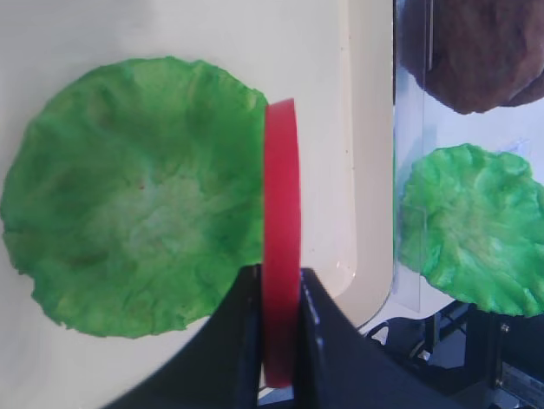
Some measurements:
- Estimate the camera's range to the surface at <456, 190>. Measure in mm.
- about 274 mm
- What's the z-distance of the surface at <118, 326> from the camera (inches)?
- about 7.0 in
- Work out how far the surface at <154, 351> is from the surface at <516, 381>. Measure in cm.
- about 38.7 cm
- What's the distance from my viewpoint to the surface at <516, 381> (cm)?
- about 43.5 cm
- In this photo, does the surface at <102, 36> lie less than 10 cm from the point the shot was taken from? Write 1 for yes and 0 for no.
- 0
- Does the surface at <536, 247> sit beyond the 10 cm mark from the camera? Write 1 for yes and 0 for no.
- 1
